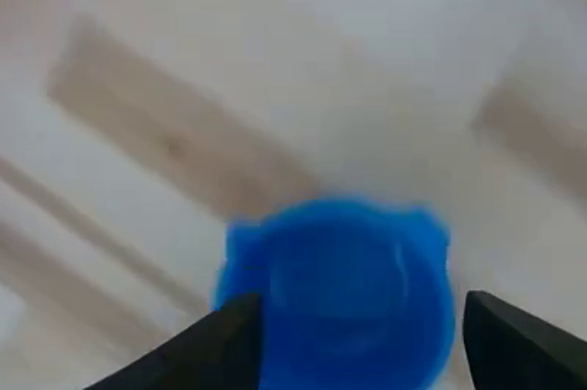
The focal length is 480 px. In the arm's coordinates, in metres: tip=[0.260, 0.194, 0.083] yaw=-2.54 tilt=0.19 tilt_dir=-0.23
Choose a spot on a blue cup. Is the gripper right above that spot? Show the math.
Blue cup: pixel (341, 260)
Spot straight below the gripper: (377, 236)
Gap right in the picture ≈ -0.014 m
Gap up in the picture ≈ -0.010 m
Picture right, in the arm's axes = (cos(yaw), sin(yaw)) = (cos(-2.54), sin(-2.54)) = (-0.824, -0.566)
Picture up, in the arm's axes = (-sin(yaw), cos(yaw)) = (0.566, -0.824)
Move = gap right × picture right + gap up × picture up = -0.014 × (-0.824, -0.566) + (-0.010) × (0.566, -0.824) = (0.006, 0.016) m
New position = tip + move = (0.260, 0.194) + (0.006, 0.016) = (0.266, 0.210) m
Distance to move = √(0.006² + 0.016²) = 0.017 m
Lined up (within 0.02 m)? 0.017 < 0.02, so yes
